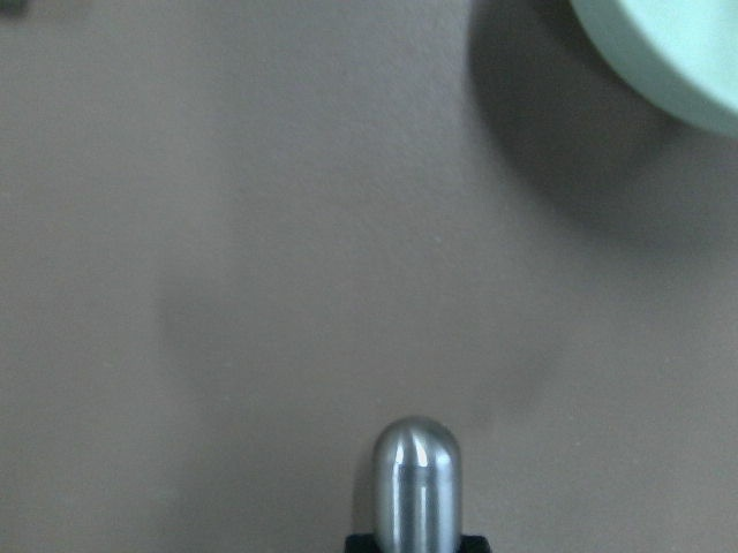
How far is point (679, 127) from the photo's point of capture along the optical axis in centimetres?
16.8

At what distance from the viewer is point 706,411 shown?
0.173m

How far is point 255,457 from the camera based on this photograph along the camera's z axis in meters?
0.175

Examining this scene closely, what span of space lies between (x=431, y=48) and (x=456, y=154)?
0.034 m

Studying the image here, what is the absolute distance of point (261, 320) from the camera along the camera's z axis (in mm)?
173

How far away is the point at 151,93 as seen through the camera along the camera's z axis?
169 mm

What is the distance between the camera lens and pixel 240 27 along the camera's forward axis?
0.548 feet

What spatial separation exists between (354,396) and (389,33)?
4.57 inches

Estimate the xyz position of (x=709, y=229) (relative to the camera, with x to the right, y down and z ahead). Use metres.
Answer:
(0.108, -0.014, 0.169)

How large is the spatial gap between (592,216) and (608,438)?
7.3 cm

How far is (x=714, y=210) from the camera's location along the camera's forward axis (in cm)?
16.9

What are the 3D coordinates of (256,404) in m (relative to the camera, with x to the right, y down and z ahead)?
(-0.037, 0.043, 0.174)

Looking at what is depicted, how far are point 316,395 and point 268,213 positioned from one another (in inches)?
2.41

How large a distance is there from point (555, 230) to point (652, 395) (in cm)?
6.2

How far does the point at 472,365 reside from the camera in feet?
0.567

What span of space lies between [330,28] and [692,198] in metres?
0.126

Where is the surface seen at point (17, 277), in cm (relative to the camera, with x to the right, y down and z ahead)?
(-11.5, 0.1, 17.3)

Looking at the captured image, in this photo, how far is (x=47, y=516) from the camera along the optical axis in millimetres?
178
